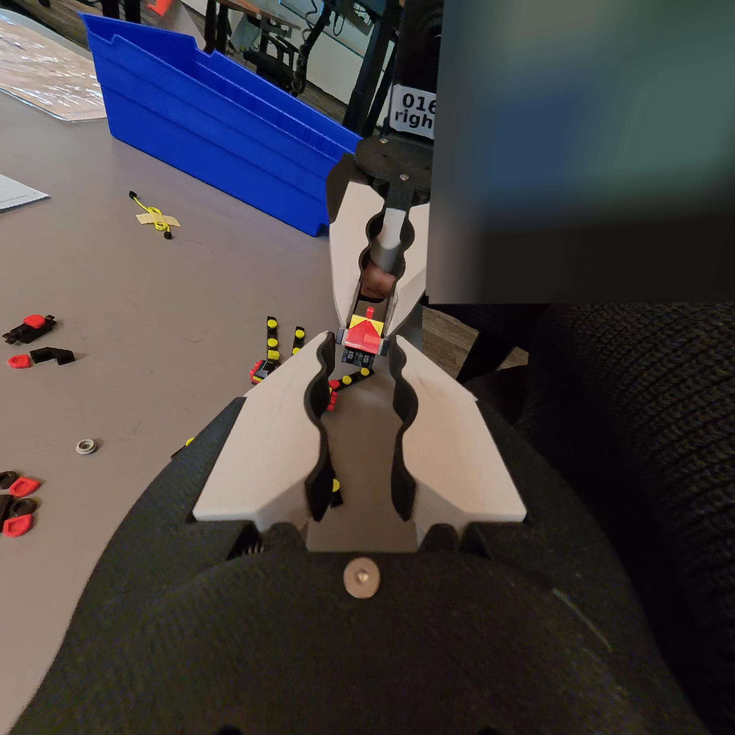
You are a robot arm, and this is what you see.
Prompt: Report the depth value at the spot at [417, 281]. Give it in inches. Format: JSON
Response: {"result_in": 6.5}

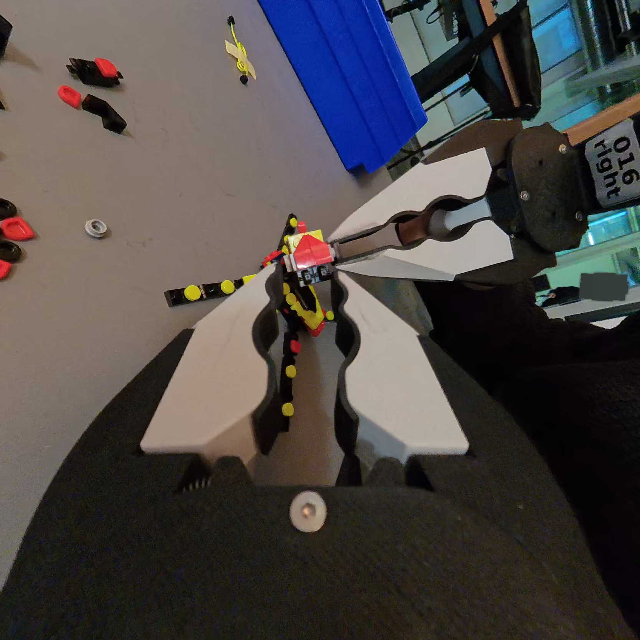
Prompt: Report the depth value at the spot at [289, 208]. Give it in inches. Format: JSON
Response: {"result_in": 10.6}

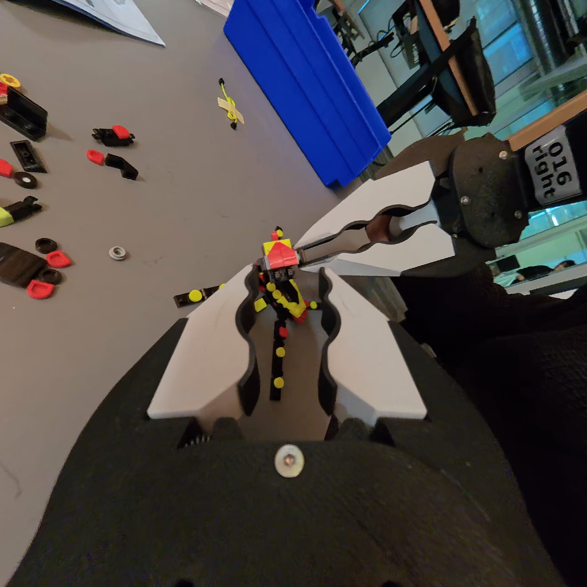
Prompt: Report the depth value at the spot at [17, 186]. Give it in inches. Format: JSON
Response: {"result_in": 4.9}

